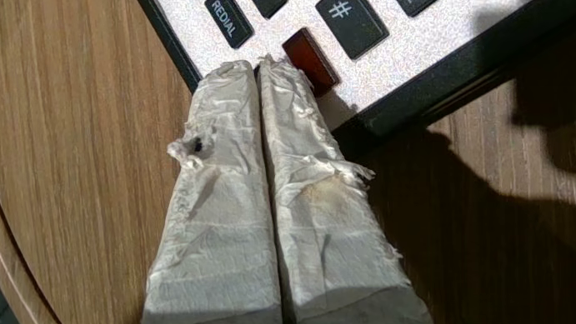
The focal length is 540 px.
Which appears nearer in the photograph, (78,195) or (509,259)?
(509,259)

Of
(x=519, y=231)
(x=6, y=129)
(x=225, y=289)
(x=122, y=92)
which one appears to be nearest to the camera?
(x=225, y=289)

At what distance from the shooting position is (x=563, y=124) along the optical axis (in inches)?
5.54

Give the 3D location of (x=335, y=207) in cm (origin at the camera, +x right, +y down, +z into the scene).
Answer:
(0.7, 0.7, 8.9)

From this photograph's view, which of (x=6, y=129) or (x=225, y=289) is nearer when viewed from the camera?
(x=225, y=289)

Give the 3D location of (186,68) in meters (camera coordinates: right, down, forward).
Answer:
(-0.029, -0.026, 0.146)

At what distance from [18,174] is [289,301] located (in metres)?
0.20

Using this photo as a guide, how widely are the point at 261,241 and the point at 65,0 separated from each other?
167mm

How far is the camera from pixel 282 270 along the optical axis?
8.1 cm

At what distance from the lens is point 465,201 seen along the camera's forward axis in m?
0.16

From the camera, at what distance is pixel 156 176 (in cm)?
20.0

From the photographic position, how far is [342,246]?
0.272 ft

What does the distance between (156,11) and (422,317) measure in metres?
0.11

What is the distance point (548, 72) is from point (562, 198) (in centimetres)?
3.2

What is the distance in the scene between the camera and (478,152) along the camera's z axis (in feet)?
0.50

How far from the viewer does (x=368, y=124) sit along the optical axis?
0.402 feet

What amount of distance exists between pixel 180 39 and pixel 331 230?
3.29 inches

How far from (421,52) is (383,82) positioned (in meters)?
0.01

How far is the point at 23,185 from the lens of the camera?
23.3 centimetres

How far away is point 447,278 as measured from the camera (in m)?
0.17

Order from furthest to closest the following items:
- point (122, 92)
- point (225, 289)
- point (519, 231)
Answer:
point (122, 92), point (519, 231), point (225, 289)

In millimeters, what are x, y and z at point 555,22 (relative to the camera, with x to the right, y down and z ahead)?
(46, -25, 99)

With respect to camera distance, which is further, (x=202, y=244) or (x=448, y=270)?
(x=448, y=270)
